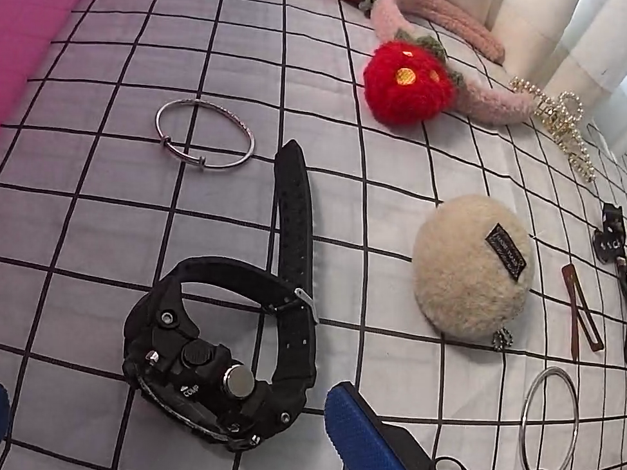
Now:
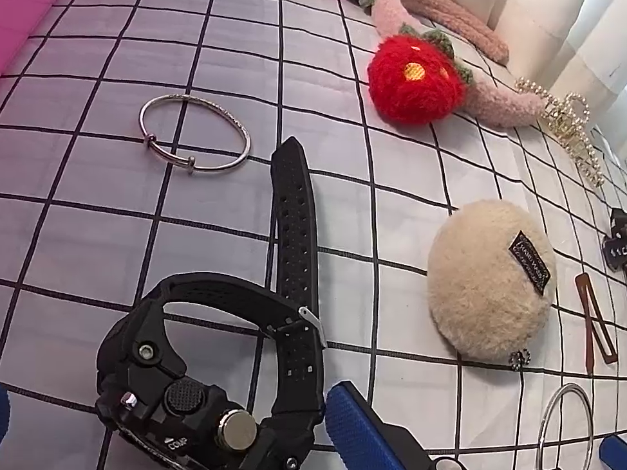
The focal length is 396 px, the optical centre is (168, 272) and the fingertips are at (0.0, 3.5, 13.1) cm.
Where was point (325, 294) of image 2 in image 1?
[319, 277]
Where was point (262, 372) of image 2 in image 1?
[264, 343]
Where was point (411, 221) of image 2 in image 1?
[399, 213]
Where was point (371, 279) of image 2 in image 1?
[361, 265]
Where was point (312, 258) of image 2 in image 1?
[308, 246]
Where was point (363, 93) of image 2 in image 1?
[359, 95]
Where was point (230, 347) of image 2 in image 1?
[236, 322]
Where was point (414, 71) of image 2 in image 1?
[405, 75]
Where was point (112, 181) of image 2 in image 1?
[132, 177]
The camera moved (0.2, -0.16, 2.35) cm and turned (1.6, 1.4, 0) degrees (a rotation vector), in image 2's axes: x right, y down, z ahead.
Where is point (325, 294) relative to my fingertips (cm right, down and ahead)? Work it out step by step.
Same point in image 1: (319, 277)
Lens distortion: small
With the camera's turn undone = (319, 277) rotated by (-1.6, -1.4, 0) degrees = (308, 288)
Shift in x = 308 - 325 = -17 px
Pixels from centre = 308 - 168 = 140 px
Depth = (focal length * move right - pixels from centre * move ahead) / shift = (396 * 0.2 - 140 * 2.35) / (-17) = (79.2 - 329) / (-17) = -249.8 / (-17) = 14.7 cm
Right of the camera: about 6.2 cm
Down from the camera: about 0.9 cm
Offset = (right, down, depth) - fingertips = (6.2, 0.9, 14.7) - (0.0, 3.5, 13.1) = (6.2, -2.6, 1.6) cm
Between the fingers? no
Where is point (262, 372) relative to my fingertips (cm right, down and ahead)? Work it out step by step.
Same point in image 1: (264, 343)
Lens distortion: too large to triangulate
Depth: about 13.7 cm
Right of the camera: about 3.4 cm
Down from the camera: about 3.6 cm
Offset = (right, down, depth) - fingertips = (3.4, 3.6, 13.7) - (0.0, 3.5, 13.1) = (3.4, 0.1, 0.6) cm
Between the fingers? maybe
